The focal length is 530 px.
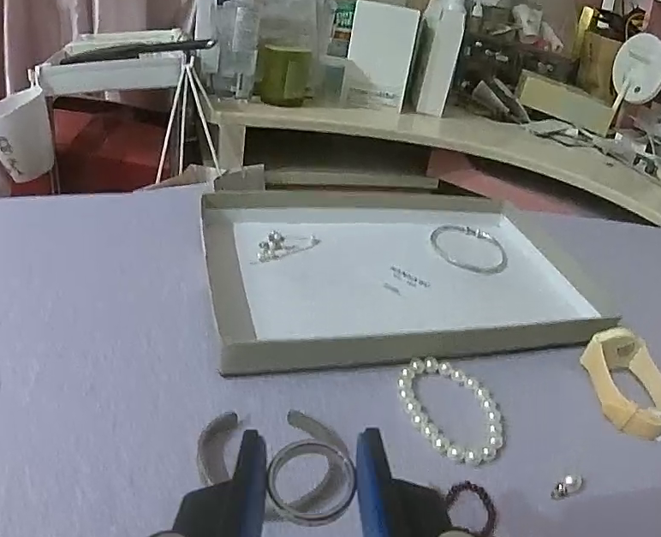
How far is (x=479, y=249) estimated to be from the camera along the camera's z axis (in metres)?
0.463

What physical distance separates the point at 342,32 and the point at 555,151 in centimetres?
43.6

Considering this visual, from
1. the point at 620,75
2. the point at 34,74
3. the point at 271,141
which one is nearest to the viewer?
the point at 34,74

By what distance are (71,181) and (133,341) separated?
1.686ft

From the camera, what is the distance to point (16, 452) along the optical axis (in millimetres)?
220

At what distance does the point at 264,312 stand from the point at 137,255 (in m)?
0.118

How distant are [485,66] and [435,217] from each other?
74.0cm

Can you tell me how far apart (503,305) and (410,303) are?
8.0 cm

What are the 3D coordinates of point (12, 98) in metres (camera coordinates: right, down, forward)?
(-0.431, -0.244, 0.602)

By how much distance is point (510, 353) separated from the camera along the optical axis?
34.5 centimetres

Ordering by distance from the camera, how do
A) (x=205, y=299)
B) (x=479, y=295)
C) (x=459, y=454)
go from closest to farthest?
(x=459, y=454), (x=205, y=299), (x=479, y=295)

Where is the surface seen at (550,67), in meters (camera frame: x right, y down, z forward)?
(0.524, -0.489, 1.117)

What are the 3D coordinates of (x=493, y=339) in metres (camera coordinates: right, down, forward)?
(0.106, 0.045, 0.327)

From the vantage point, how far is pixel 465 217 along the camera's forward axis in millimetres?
500

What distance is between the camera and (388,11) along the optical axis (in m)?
0.802

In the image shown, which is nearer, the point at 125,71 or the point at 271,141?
the point at 125,71

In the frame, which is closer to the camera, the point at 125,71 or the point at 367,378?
the point at 367,378

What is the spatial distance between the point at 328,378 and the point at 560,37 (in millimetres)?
1223

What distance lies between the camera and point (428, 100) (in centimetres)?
91.0

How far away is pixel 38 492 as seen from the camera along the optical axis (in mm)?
204

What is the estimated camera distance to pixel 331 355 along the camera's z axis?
11.77 inches

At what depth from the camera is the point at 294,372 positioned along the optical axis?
0.987 ft

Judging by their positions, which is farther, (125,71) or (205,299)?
(125,71)
